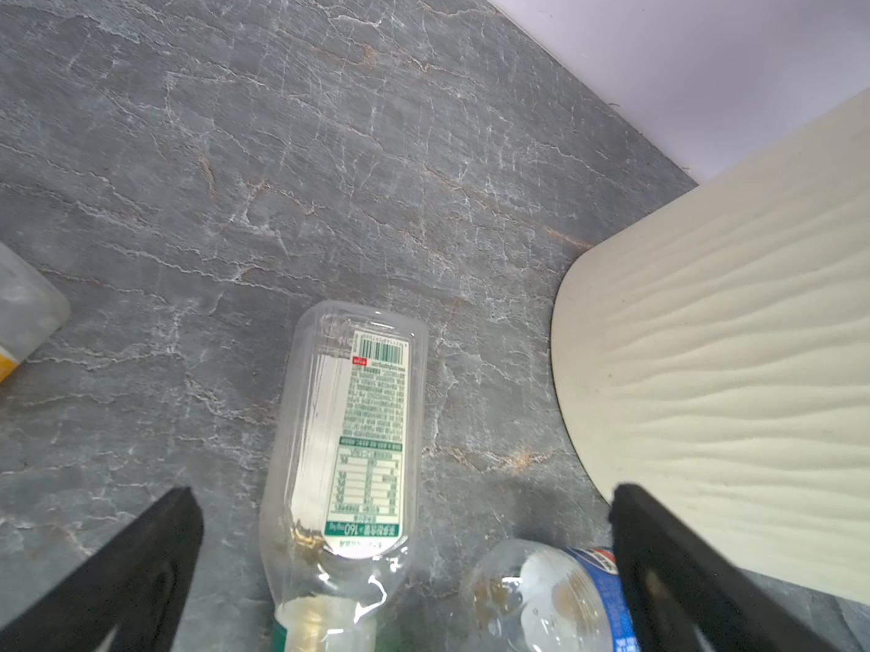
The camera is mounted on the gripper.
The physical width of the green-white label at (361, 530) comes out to 2.7 centimetres.
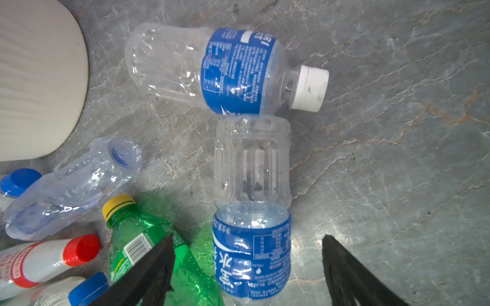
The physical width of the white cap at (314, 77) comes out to 2.0 centimetres.
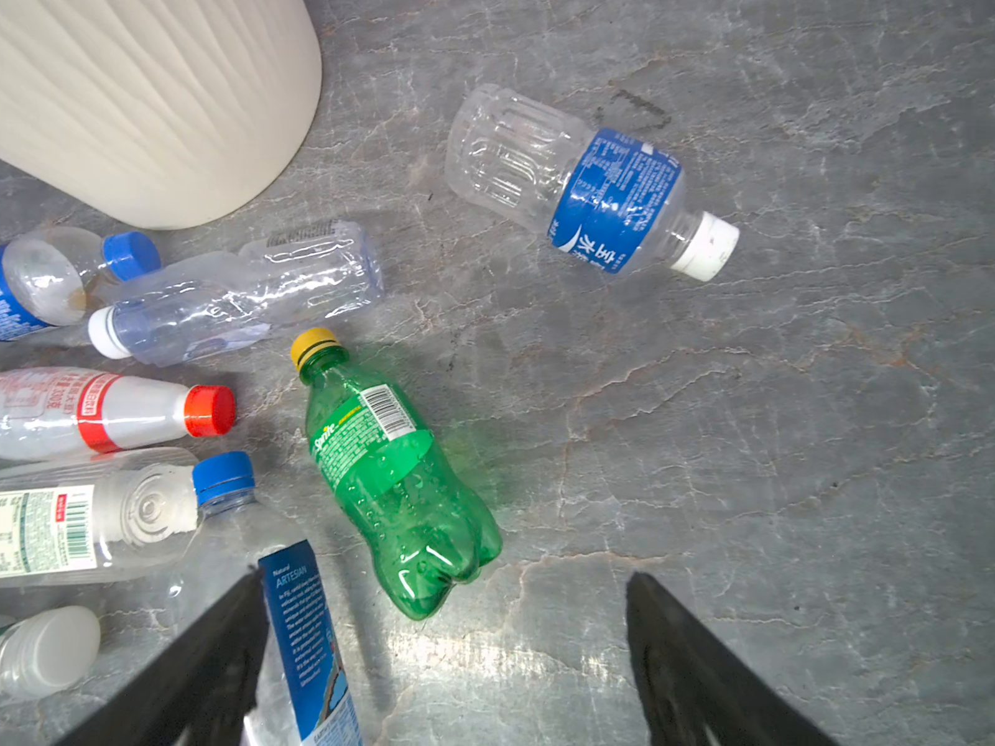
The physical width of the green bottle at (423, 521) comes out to 5.5 centimetres.
